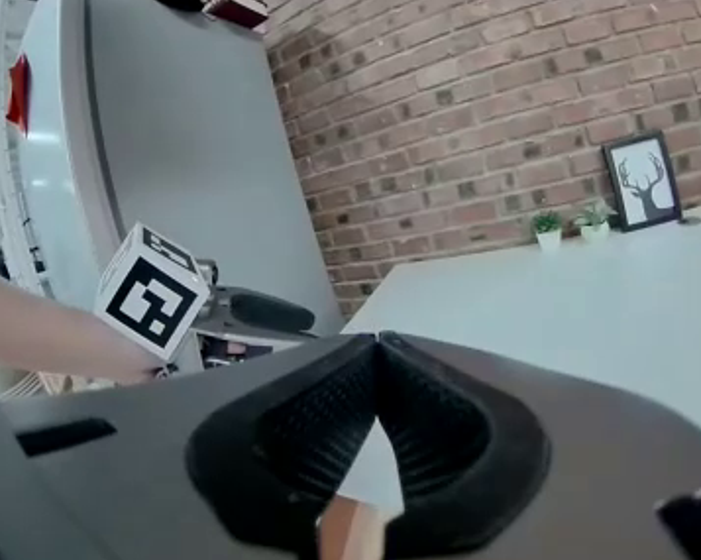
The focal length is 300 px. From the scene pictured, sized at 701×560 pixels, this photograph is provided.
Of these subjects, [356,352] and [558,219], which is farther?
[558,219]

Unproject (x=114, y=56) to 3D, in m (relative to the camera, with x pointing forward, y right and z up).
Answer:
(0.337, -0.407, 0.333)

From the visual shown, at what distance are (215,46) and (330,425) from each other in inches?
29.84

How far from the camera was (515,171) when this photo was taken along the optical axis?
1.958ft

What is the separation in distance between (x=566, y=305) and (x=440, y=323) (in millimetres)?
210

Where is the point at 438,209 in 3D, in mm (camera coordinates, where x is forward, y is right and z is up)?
(720, 223, 172)

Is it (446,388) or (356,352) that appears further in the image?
(356,352)

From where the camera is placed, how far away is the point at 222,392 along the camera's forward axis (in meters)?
0.078

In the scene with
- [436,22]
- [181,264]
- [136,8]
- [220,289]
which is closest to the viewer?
[181,264]

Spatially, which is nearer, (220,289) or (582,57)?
(220,289)

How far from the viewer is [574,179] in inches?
21.47

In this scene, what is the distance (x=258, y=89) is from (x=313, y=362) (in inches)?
30.35

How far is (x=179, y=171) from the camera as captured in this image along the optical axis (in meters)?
0.478

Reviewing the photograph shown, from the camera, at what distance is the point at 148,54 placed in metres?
0.388

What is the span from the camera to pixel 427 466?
0.092 metres

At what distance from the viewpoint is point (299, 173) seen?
2.806 feet

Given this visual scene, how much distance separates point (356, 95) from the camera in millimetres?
670

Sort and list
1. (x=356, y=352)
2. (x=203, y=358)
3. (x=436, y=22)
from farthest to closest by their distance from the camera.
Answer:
(x=436, y=22) → (x=203, y=358) → (x=356, y=352)

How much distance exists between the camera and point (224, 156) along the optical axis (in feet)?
1.862

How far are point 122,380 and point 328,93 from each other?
761 mm

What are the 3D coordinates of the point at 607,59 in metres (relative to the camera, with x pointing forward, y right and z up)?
(0.386, 0.555, 0.431)

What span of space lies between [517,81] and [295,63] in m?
0.605

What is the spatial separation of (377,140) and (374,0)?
370 mm
